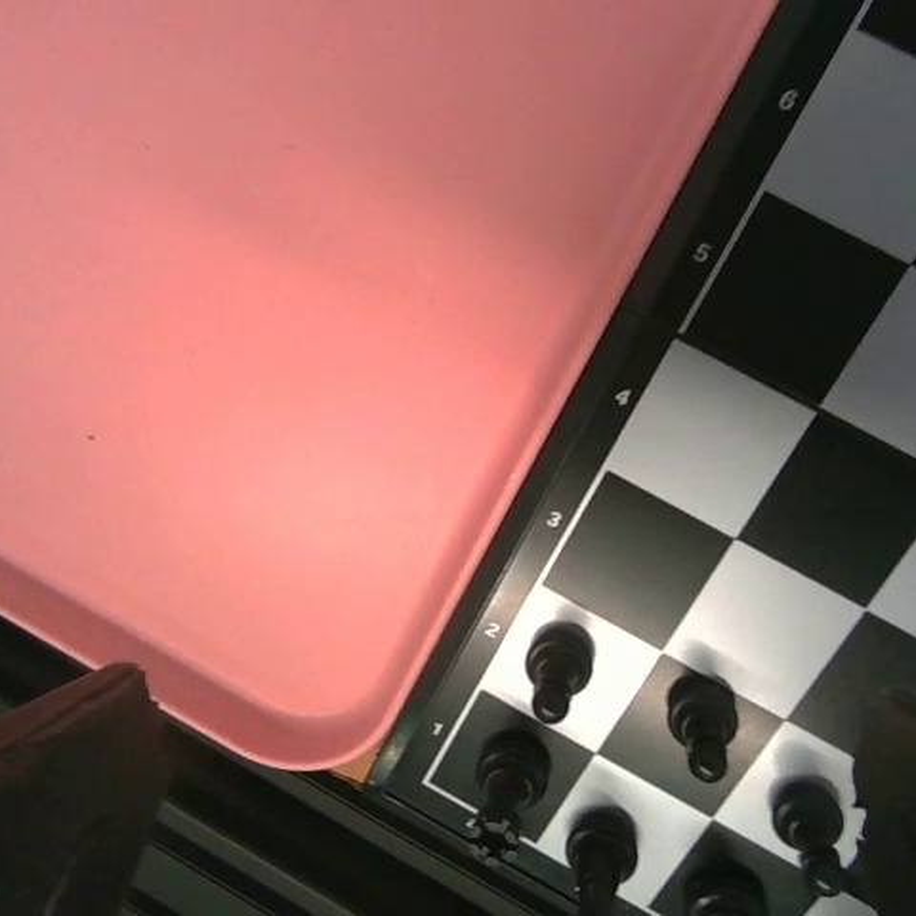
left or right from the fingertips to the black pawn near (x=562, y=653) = Right
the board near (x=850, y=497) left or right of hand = Right
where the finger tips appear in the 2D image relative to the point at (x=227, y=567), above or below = Below
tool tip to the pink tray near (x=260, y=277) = 5.2 inches
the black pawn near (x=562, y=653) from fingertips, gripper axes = Right by 0.4 inches; down by 1.6 inches; forward by 2.4 inches
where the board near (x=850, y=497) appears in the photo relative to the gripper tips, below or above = Above
